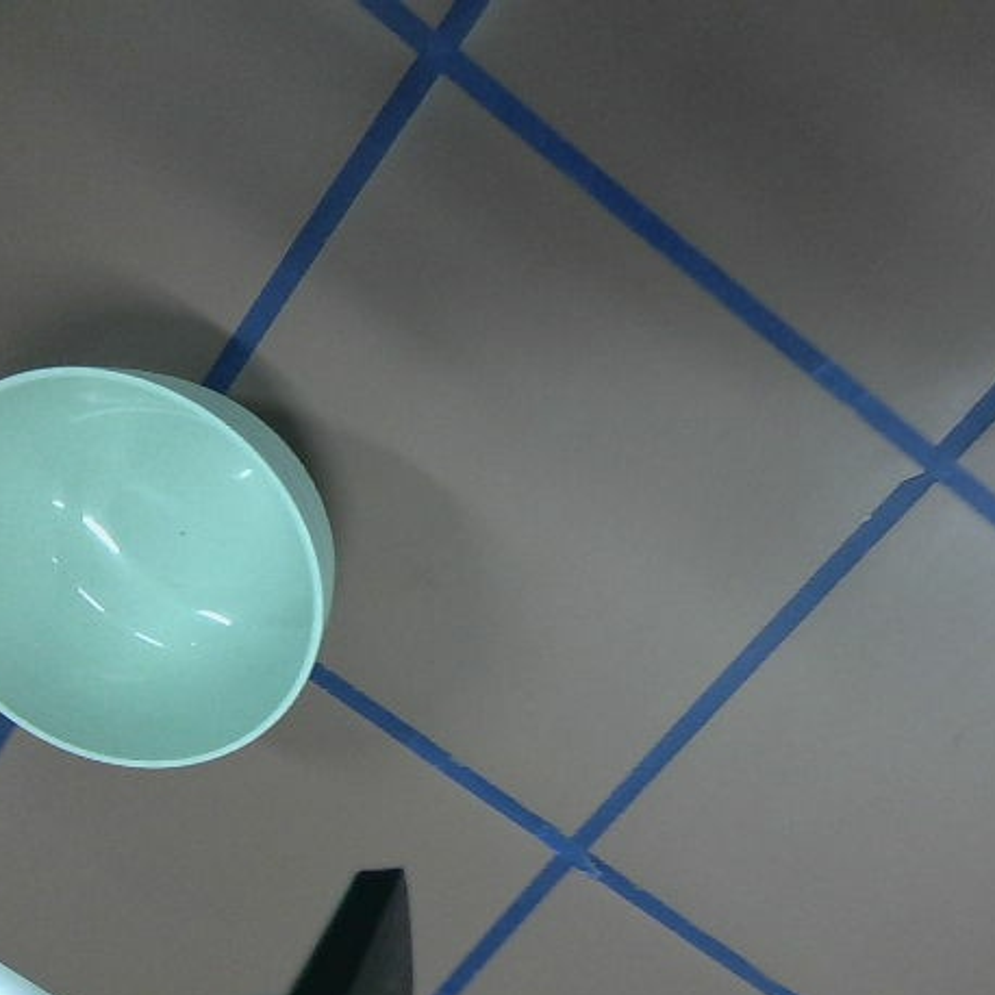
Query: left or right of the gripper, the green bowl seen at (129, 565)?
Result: The answer is left.
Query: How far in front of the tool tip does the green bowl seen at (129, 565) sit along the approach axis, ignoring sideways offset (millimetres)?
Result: About 248 millimetres, forward only.
